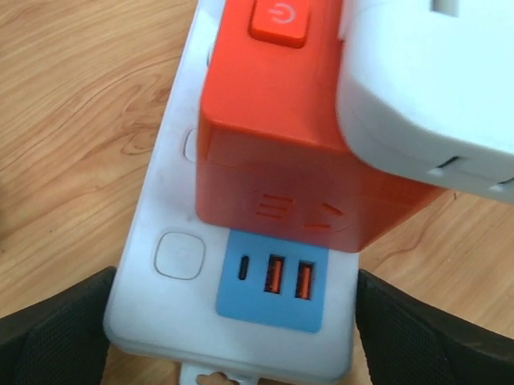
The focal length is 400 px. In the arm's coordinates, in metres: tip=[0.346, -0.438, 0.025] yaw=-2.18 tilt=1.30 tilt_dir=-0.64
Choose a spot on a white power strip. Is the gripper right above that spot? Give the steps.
White power strip: pixel (236, 329)
Where the gripper would land: (237, 276)
Gap right in the picture: about -0.001 m
Gap up in the picture: about -0.023 m
Picture right, in the arm's axes = (cos(yaw), sin(yaw)) = (cos(-2.18), sin(-2.18)) = (-0.572, -0.820)
Picture up, in the arm's axes = (-sin(yaw), cos(yaw)) = (0.820, -0.572)
Move = gap right * picture right + gap up * picture up = -0.001 * (-0.572, -0.820) + (-0.023) * (0.820, -0.572) = (-0.018, 0.014) m
Goal = tip + move = (0.346, -0.438) + (-0.018, 0.014) = (0.328, -0.424) m
Distance to move = sqrt((-0.018)^2 + 0.014^2) = 0.023 m
Lined up (within 0.02 m)? 0.023 >= 0.02, so no
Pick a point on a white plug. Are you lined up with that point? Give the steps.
White plug: pixel (481, 101)
Where the gripper would land: (237, 276)
Gap right in the picture: about 0.032 m
Gap up in the picture: about 0.002 m
Picture right, in the arm's axes = (cos(yaw), sin(yaw)) = (cos(-2.18), sin(-2.18)) = (-0.572, -0.820)
Picture up, in the arm's axes = (-sin(yaw), cos(yaw)) = (0.820, -0.572)
Move = gap right * picture right + gap up * picture up = 0.032 * (-0.572, -0.820) + 0.002 * (0.820, -0.572) = (-0.017, -0.027) m
Goal = tip + move = (0.346, -0.438) + (-0.017, -0.027) = (0.329, -0.465) m
Distance to move = sqrt((-0.017)^2 + (-0.027)^2) = 0.032 m
Lined up (within 0.02 m)? 0.032 >= 0.02, so no
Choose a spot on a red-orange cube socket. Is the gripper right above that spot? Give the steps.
Red-orange cube socket: pixel (288, 187)
Where the gripper would land: (237, 276)
Gap right in the picture: about 0.007 m
Gap up in the picture: about 0.005 m
Picture right, in the arm's axes = (cos(yaw), sin(yaw)) = (cos(-2.18), sin(-2.18)) = (-0.572, -0.820)
Picture up, in the arm's axes = (-sin(yaw), cos(yaw)) = (0.820, -0.572)
Move = gap right * picture right + gap up * picture up = 0.007 * (-0.572, -0.820) + 0.005 * (0.820, -0.572) = (0.000, -0.009) m
Goal = tip + move = (0.346, -0.438) + (0.000, -0.009) = (0.346, -0.447) m
Distance to move = sqrt(0.000^2 + (-0.009)^2) = 0.009 m
Lined up (within 0.02 m)? 0.009 < 0.02, so yes
